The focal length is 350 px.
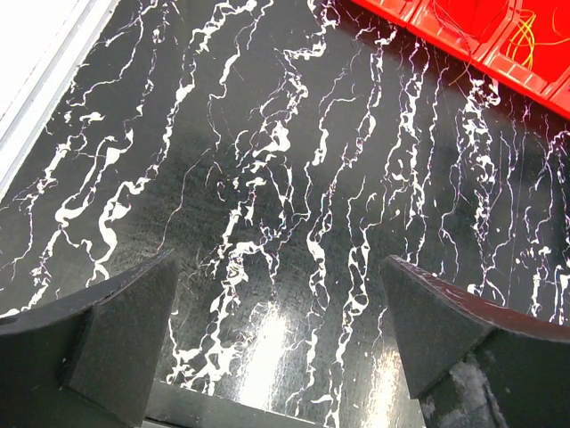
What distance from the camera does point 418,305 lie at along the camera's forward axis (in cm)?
11.3

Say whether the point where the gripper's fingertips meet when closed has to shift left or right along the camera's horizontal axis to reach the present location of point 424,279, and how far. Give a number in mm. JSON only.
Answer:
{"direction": "right", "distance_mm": 47}

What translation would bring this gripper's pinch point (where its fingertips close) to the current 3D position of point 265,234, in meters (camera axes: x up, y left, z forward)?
(0.000, 0.021, 0.241)

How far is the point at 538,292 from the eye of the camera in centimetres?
46.5

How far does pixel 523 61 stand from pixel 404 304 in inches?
23.21

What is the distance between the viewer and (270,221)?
0.395m

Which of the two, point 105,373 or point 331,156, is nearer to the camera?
point 105,373

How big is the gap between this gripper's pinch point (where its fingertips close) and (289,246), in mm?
245

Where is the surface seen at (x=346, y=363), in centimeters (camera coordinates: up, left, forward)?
(-16.0, -6.7, 38.0)

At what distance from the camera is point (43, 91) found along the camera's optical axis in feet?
1.199

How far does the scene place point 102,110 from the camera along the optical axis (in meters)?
0.377

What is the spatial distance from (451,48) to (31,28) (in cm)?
52.8

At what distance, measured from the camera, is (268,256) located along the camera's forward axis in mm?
386

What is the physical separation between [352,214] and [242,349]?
0.198 metres

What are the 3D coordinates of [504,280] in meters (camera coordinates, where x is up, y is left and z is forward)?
(-0.084, -0.290, 0.457)

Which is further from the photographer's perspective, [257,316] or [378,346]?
[378,346]

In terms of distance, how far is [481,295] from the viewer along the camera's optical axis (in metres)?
0.442

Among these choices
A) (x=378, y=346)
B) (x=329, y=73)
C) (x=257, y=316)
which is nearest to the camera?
(x=257, y=316)

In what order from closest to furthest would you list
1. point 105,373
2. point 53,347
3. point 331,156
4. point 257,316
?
point 53,347 → point 105,373 → point 257,316 → point 331,156

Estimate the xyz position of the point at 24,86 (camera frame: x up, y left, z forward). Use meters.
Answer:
(0.137, 0.275, 0.361)

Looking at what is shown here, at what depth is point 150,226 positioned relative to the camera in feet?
1.186

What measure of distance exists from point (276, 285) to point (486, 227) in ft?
0.994

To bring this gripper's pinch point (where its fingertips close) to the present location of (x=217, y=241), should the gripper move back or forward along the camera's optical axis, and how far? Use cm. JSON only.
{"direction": "forward", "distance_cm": 22.6}

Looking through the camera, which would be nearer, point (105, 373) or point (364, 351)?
point (105, 373)

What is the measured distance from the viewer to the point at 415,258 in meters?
0.431

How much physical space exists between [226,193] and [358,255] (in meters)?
0.170

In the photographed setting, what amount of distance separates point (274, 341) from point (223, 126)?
0.250 meters
